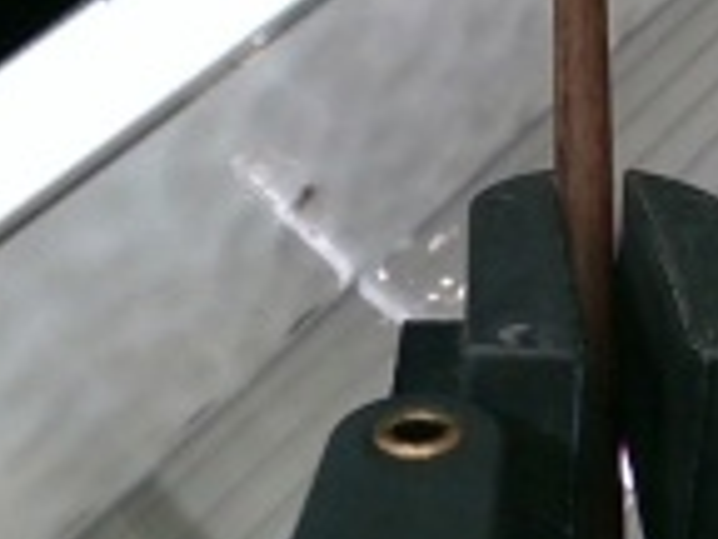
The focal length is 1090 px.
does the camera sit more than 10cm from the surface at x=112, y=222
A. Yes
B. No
A
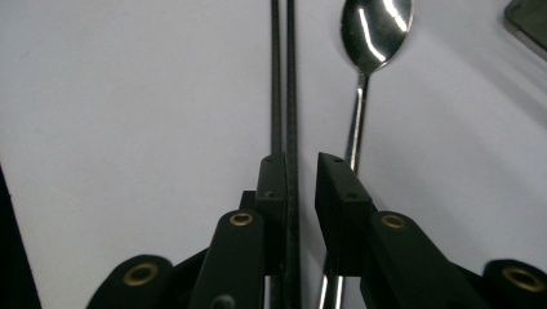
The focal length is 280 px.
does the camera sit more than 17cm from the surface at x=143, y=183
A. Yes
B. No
B
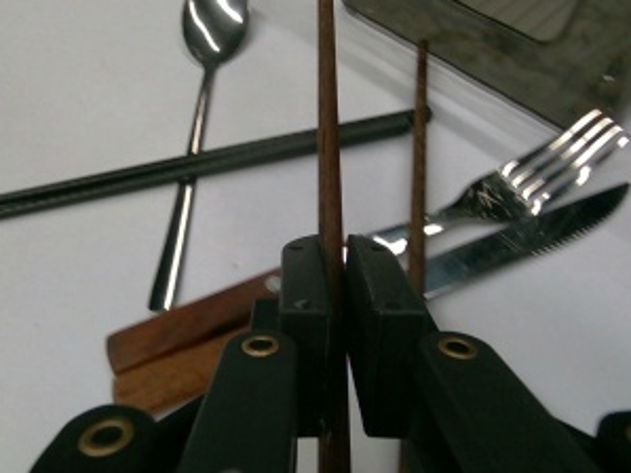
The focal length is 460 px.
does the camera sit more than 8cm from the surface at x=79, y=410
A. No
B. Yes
B
